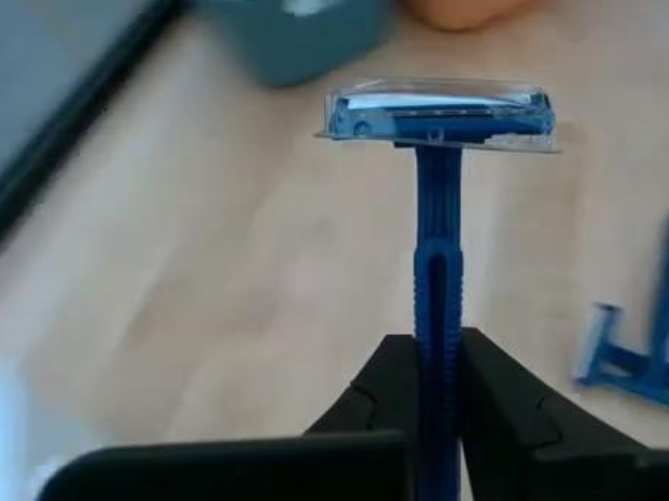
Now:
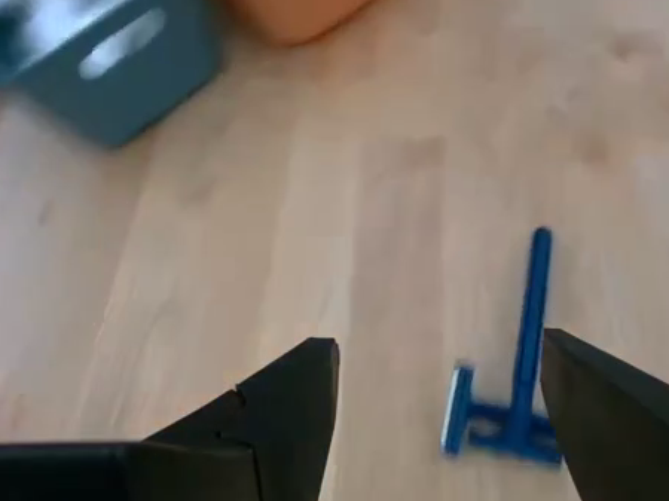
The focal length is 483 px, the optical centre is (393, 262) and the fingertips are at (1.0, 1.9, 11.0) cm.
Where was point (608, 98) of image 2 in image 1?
out of view
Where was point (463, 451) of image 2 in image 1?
[594, 384]
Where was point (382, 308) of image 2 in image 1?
[524, 256]
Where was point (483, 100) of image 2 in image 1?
[626, 102]
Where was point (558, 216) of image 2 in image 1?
out of view
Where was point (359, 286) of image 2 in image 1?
[502, 235]
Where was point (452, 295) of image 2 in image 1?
[591, 253]
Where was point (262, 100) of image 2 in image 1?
[419, 71]
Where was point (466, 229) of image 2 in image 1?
[605, 203]
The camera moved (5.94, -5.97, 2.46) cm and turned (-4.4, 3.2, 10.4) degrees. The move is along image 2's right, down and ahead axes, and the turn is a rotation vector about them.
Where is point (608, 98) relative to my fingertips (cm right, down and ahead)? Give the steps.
Same point in image 1: out of view, so can't triangulate
Depth ≈ 28.6 cm
Right of the camera ≈ 12.9 cm
Down from the camera ≈ -9.8 cm
Offset = (right, down, depth) − fingertips = (12.9, -9.8, 28.6) − (1.0, 1.9, 11.0) = (11.9, -11.7, 17.6) cm
Would closing now pinch that exact spot? no
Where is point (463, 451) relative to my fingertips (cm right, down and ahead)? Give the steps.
Same point in image 1: (594, 384)
Lens distortion: small
Corrected for the turn = (594, 384) rotated by (4.4, -3.2, -10.4) degrees = (575, 309)
Disparity in y = 309 − 451 = -142 px
Pixels from centre = 309 − 262 = 47 px
Depth = (focal length × move down − pixels from centre × move ahead) / disparity = (483 × (-5.97) − 47 × 2.46) / (-142) = (-2883.51 − 115.62) / (-142) = -2999.13 / (-142) = 21.1 cm
Right of the camera = (x − centre x) × depth / focal length = (463 − 393) × 21.1 / 483 = 3.1 cm
Down from the camera = (y − centre y) × depth / focal length = (451 − 262) × 21.1 / 483 = 8.3 cm
Offset = (right, down, depth) − fingertips = (3.1, 8.3, 21.1) − (1.0, 1.9, 11.0) = (2.1, 6.4, 10.1) cm
Would closing now pinch that exact spot? no
